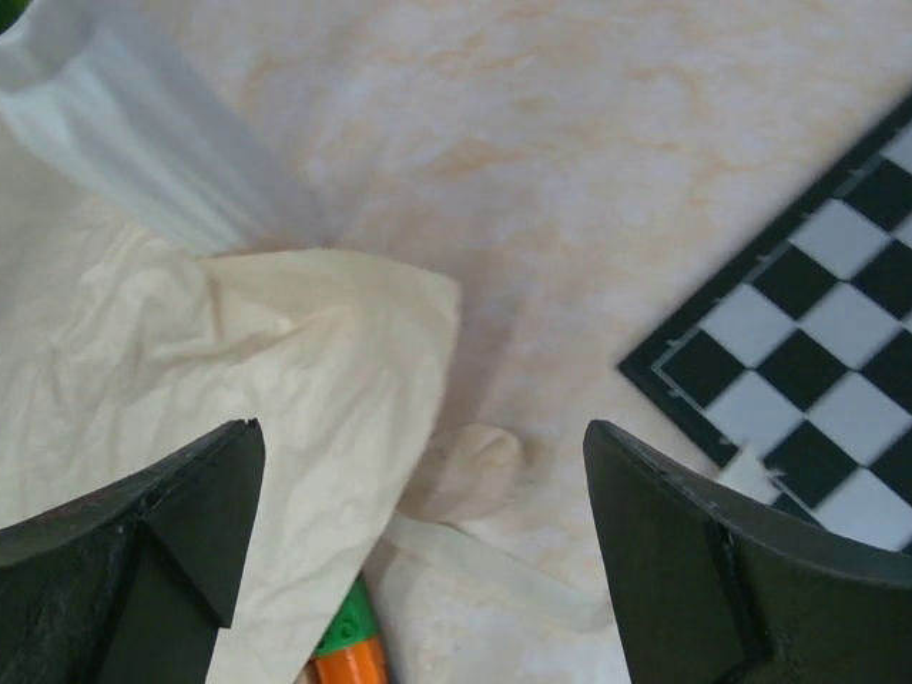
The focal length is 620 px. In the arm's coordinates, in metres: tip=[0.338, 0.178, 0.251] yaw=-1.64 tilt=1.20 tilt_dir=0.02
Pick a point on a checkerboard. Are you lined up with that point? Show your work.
Checkerboard: at (844, 362)
Going straight down, the gripper lands at: (515, 502)
Offset right in the picture ≈ 0.180 m
Offset up in the picture ≈ 0.067 m
Picture right, in the arm's axes = (cos(yaw), sin(yaw)) = (cos(-1.64), sin(-1.64)) = (-0.069, -0.998)
Picture up, in the arm's axes = (-sin(yaw), cos(yaw)) = (0.998, -0.069)
Move = offset right * picture right + offset up * picture up = 0.180 * (-0.069, -0.998) + 0.067 * (0.998, -0.069) = (0.054, -0.184) m
Target = tip + move = (0.338, 0.178) + (0.054, -0.184) = (0.392, -0.006) m
Length of the move = sqrt(0.054^2 + (-0.184)^2) = 0.192 m
Lined up (within 0.02 m)? 0.192 >= 0.02, so no
